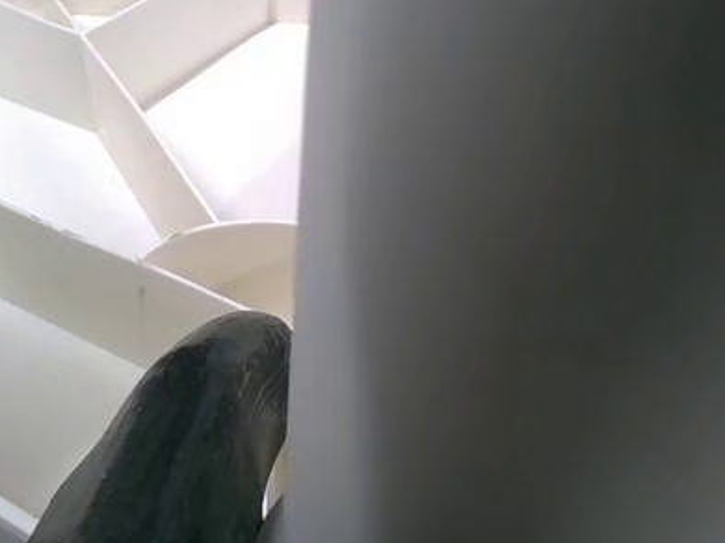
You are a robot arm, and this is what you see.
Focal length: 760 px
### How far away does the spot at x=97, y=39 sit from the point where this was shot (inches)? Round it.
~9 inches

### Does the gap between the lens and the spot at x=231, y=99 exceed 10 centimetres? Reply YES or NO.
YES

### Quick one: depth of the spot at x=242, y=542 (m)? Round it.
~0.07 metres

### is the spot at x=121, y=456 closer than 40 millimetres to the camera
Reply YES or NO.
NO

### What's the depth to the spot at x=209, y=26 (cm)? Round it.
~27 centimetres

